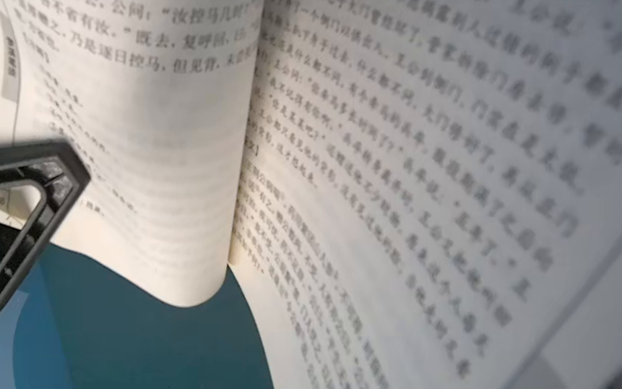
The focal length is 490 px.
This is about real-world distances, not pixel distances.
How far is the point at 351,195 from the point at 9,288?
12.0 cm

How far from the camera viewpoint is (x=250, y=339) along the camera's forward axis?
0.207 m

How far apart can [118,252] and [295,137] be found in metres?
0.070

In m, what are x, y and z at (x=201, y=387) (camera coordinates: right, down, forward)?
(-0.059, 0.094, 0.260)

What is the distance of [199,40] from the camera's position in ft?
0.348

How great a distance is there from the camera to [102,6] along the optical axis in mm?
94

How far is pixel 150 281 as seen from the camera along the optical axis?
159mm

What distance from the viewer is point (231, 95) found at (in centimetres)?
12.5

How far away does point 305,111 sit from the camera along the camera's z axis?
0.136 m

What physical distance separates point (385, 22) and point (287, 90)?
0.119ft

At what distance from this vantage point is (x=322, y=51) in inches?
4.94

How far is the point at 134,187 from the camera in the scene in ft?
0.434

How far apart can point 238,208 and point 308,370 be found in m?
0.051

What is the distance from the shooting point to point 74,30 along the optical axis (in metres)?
0.099

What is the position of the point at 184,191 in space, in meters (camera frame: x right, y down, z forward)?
(-0.036, -0.001, 0.137)

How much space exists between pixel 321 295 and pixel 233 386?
0.358 feet

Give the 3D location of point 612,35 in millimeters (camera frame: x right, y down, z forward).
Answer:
(40, -21, 81)
